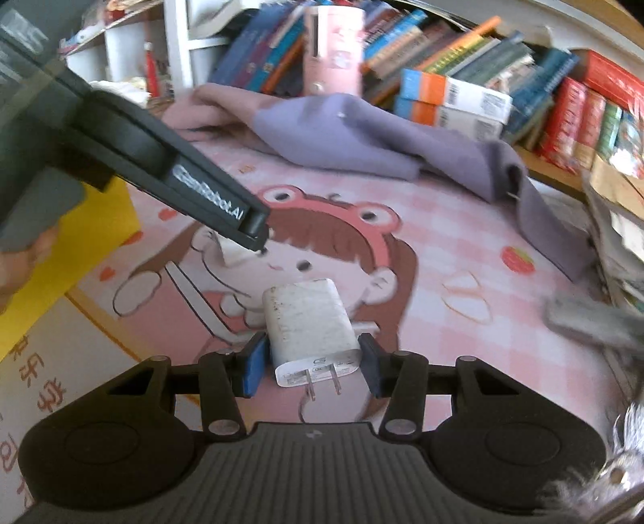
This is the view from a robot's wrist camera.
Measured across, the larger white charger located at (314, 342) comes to 4 centimetres.
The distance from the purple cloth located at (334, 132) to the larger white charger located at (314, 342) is 25 centimetres.
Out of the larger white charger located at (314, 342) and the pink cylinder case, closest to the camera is the larger white charger.
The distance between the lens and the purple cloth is 30 centimetres.
